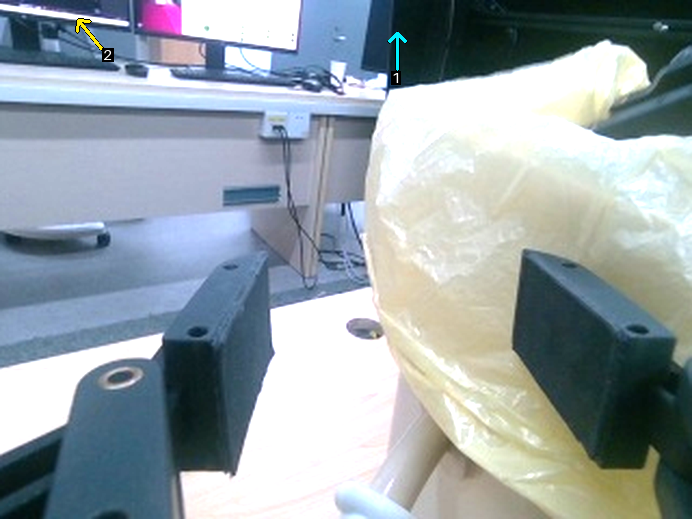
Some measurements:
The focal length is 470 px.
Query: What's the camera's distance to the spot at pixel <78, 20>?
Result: 1.465 m
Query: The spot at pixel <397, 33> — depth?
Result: 1.385 m
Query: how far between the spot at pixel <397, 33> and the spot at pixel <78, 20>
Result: 0.996 m
